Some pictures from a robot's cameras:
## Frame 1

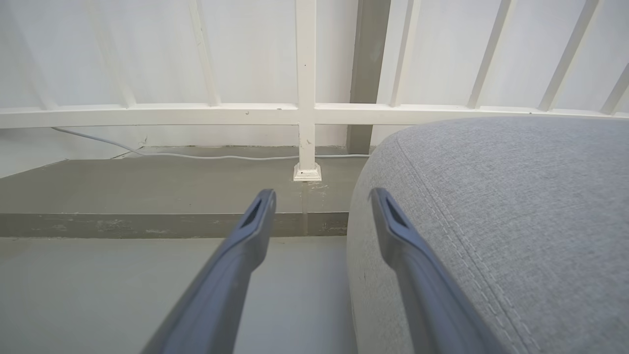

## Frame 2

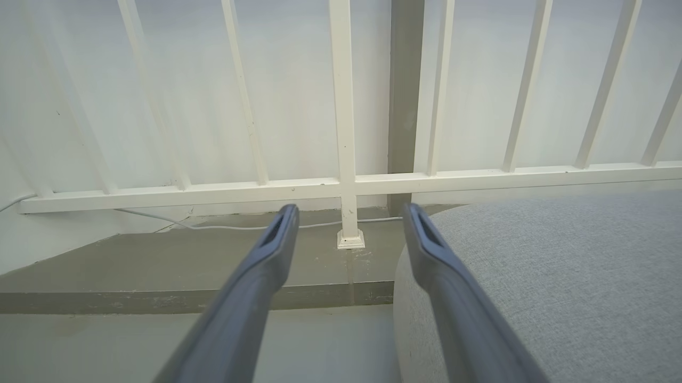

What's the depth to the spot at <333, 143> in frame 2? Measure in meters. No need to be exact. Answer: 0.83 meters
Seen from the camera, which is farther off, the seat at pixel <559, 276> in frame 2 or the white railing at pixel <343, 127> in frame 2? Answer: The white railing
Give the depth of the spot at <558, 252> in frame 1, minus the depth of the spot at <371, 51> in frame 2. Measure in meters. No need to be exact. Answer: -0.61 meters
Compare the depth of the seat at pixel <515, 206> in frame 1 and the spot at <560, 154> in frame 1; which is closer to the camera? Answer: The seat at pixel <515, 206> in frame 1
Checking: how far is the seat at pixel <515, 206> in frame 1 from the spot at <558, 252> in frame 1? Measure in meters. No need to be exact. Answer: 0.04 meters
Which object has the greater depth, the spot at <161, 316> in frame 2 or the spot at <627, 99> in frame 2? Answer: The spot at <627, 99> in frame 2
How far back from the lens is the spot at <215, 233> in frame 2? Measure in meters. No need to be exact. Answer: 0.78 meters
